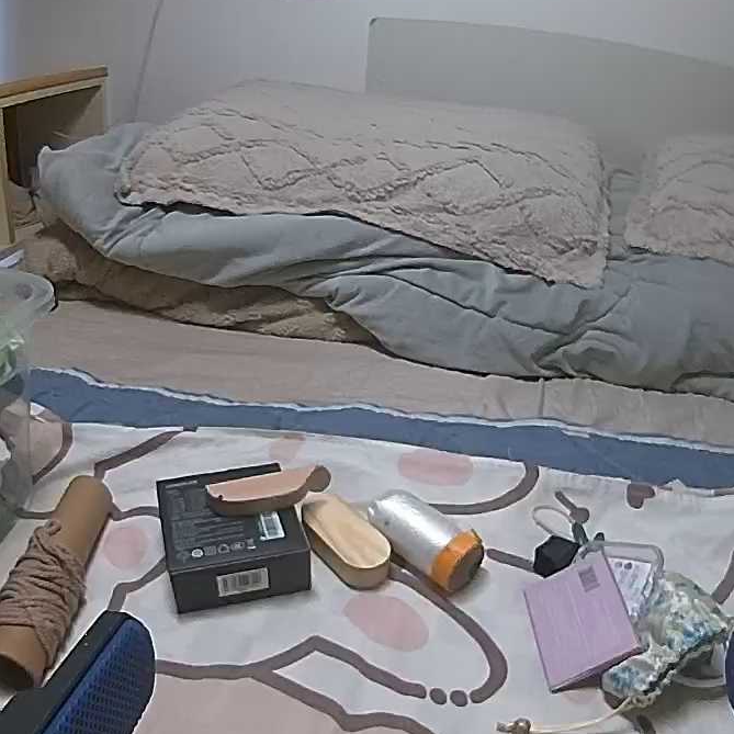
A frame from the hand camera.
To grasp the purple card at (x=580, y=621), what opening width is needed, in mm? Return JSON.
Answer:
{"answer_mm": 66}
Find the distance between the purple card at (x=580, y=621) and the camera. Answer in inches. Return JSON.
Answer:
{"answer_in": 17.3}
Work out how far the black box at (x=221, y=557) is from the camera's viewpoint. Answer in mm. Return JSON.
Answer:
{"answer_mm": 431}
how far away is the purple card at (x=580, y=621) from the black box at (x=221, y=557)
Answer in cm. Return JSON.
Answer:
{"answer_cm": 24.7}
